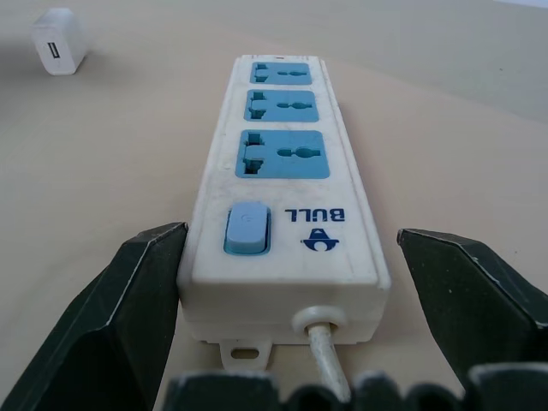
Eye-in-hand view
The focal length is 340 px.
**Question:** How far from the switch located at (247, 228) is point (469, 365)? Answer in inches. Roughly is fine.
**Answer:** Around 2 in

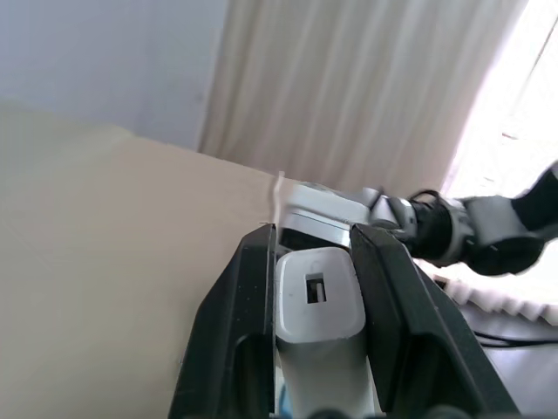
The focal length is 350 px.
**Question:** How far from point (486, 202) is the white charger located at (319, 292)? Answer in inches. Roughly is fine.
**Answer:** Around 13 in

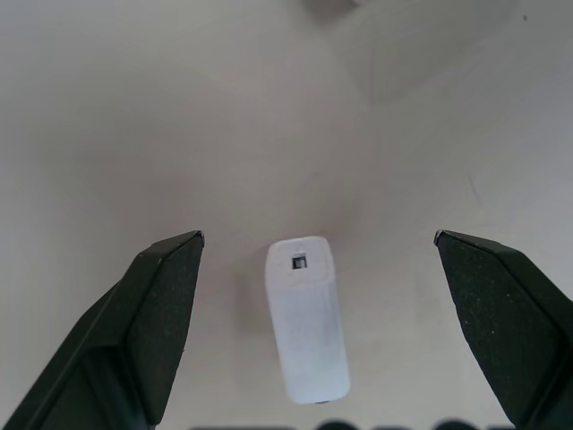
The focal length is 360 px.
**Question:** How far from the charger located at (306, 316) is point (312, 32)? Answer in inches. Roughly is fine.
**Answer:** Around 4 in

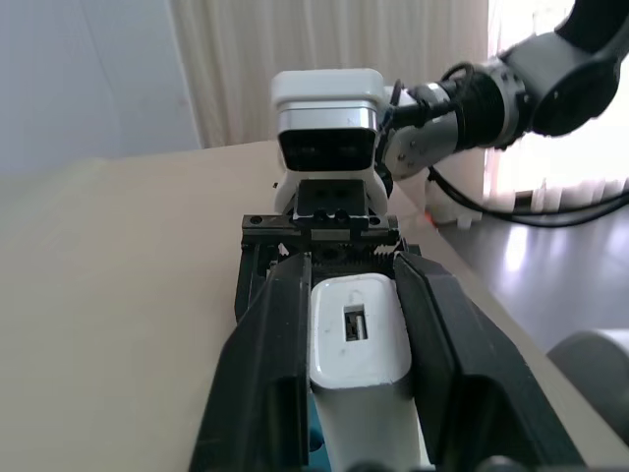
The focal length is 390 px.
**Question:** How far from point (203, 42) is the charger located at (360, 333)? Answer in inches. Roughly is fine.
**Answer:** Around 53 in

